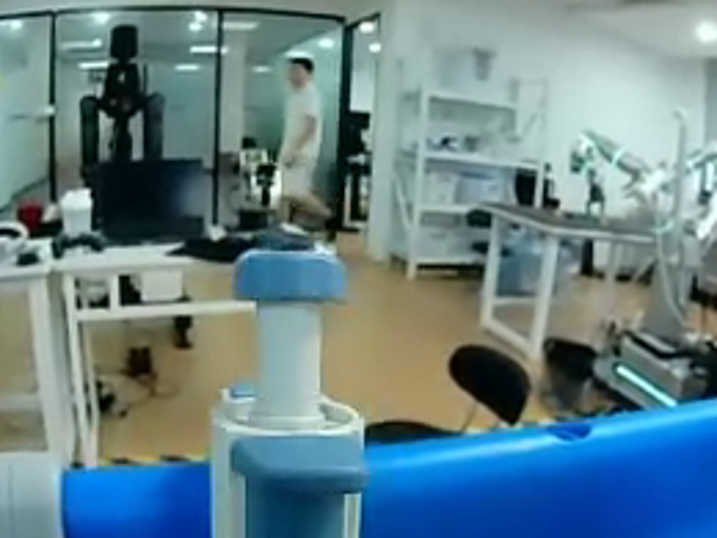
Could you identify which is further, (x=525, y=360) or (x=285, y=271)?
(x=525, y=360)

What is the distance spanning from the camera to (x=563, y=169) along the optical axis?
5.127m

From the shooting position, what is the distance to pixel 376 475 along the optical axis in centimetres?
12.9

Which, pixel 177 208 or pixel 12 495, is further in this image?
pixel 177 208

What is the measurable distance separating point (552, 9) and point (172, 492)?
219.45 inches

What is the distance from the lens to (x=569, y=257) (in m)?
4.681

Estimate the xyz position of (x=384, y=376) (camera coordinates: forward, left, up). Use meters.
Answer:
(2.709, -0.126, -0.500)

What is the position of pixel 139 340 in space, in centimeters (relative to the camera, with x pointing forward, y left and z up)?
(285.8, 112.6, -35.5)

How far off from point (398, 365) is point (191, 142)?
3556mm

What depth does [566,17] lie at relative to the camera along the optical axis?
4.835 meters

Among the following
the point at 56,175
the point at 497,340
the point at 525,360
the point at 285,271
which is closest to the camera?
the point at 285,271

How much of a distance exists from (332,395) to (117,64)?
1937 millimetres

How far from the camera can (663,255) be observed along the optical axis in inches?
100.75

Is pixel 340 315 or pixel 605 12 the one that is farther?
pixel 605 12

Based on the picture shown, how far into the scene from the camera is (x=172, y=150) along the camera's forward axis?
5372 mm

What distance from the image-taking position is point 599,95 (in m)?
5.107

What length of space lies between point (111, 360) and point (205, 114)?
3419 mm

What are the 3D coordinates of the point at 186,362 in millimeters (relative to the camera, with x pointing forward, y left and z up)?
(2653, 810, -436)

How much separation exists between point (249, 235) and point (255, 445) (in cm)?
173.3

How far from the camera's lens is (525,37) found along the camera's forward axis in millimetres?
4753

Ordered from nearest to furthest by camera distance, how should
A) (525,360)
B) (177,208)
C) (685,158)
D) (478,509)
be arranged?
(478,509) → (177,208) → (685,158) → (525,360)

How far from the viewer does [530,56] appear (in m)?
4.811

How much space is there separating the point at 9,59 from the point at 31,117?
0.646 metres
